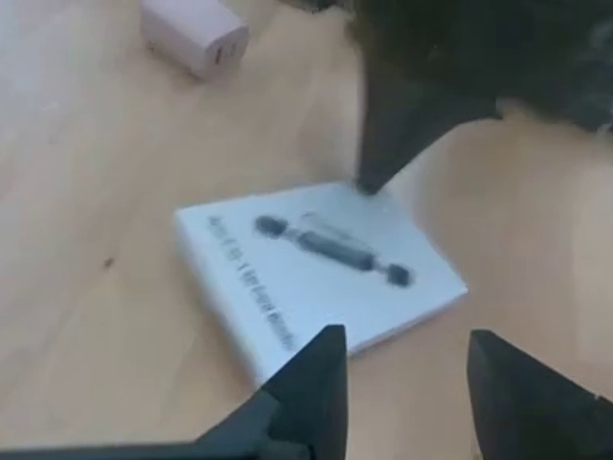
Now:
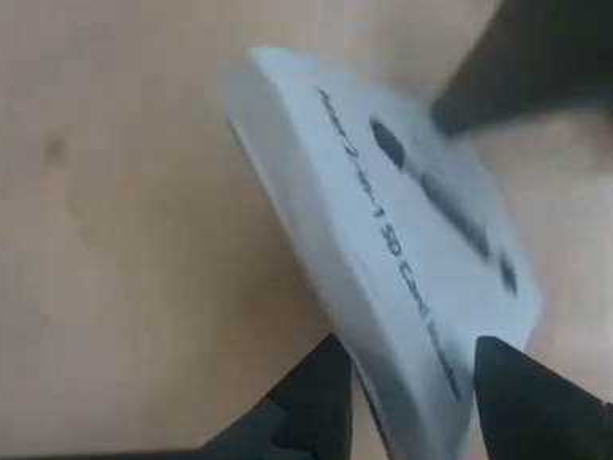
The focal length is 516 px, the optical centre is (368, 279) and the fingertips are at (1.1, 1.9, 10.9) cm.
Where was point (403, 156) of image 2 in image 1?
[284, 228]
